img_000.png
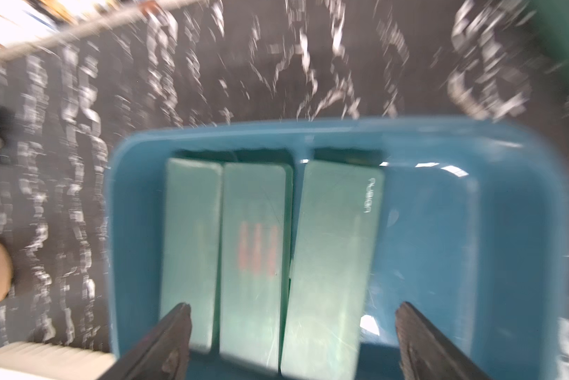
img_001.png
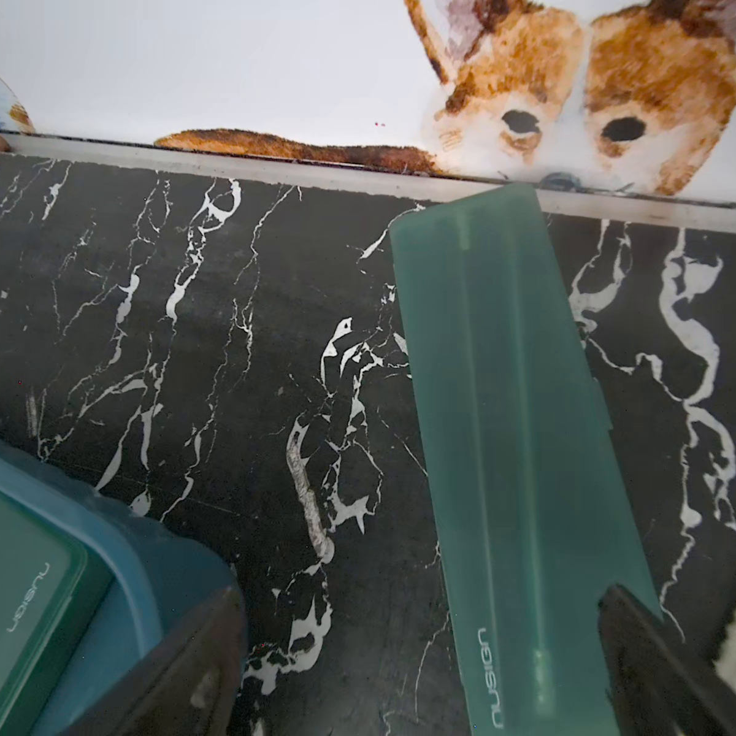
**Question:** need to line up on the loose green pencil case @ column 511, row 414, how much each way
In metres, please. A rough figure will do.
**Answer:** Roughly 0.03m right and 0.00m up.

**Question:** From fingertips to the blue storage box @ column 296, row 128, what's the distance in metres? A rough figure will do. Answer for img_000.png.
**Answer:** I estimate 0.12m.

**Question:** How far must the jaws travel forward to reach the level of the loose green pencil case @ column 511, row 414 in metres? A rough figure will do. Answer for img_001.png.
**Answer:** Roughly 0.07m ahead of the tips.

